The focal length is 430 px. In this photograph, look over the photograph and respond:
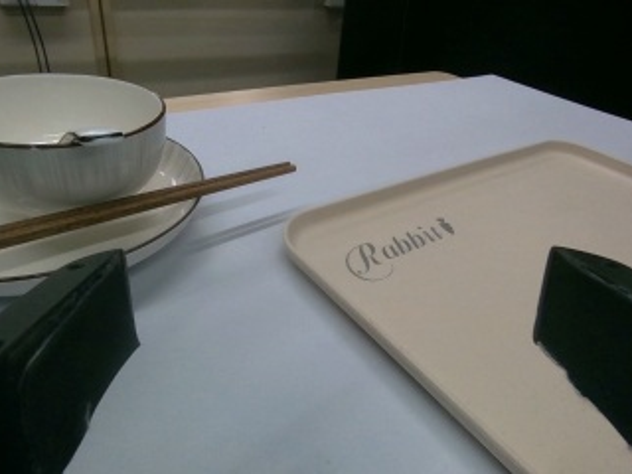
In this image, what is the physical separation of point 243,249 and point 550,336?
0.194 m

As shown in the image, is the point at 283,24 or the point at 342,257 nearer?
the point at 342,257

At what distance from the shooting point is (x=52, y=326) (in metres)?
0.062

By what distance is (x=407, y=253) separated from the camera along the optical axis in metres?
0.278

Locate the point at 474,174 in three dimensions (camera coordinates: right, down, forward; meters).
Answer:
(0.140, -0.055, 0.387)

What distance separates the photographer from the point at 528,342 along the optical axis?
23.0 cm

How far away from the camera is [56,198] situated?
0.202m

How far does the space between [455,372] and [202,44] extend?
1671 mm

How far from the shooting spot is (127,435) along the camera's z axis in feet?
0.518

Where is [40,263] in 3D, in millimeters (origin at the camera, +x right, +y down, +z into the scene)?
(-145, 14, 216)

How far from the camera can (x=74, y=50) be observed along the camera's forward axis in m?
1.350

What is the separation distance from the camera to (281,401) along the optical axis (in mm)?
181

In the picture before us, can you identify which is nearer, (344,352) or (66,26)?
(344,352)

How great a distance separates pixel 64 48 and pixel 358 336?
1543mm

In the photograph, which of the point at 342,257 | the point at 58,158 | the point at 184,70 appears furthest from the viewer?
the point at 184,70

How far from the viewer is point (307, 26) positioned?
5.891 ft

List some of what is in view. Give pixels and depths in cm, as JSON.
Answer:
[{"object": "bowl", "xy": [42, 133], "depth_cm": 26.2}]

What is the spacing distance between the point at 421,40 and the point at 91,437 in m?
1.326
